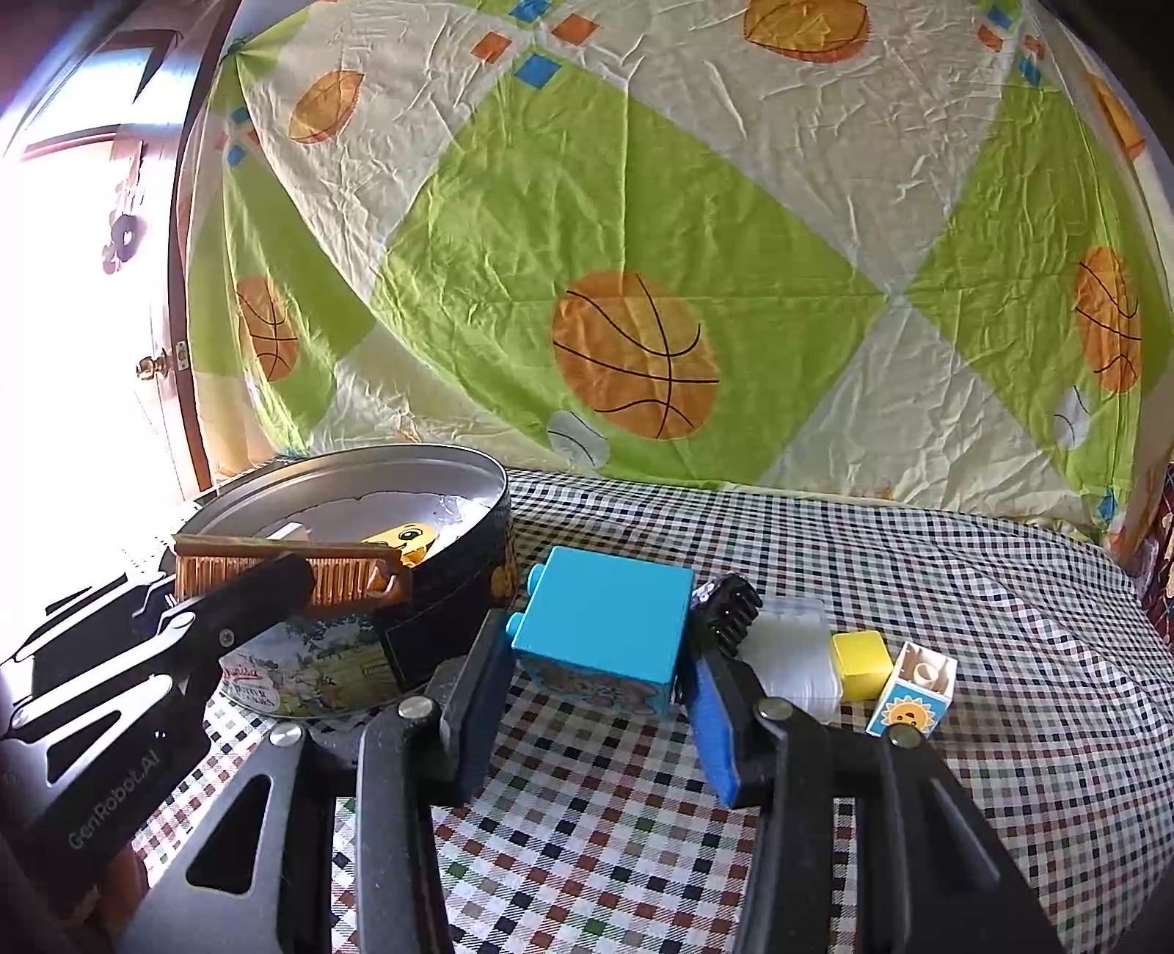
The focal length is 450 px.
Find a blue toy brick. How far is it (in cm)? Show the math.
Position in the image: (601, 614)
Endpoints: (531, 598), (683, 629)
Size in the image = √((683 - 531)² + (629 - 598)²) = 155 px
Real size ≈ 3.7 cm
Depth = focal length × real size / size in the image = 450 × 3.7 / 155 = 10.7 cm
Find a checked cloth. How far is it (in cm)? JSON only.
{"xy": [596, 839], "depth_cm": 13.9}
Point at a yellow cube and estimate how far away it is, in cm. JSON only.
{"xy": [862, 654], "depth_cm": 19.1}
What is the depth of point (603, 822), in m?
0.147
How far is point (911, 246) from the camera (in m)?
0.273
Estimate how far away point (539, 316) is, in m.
0.399
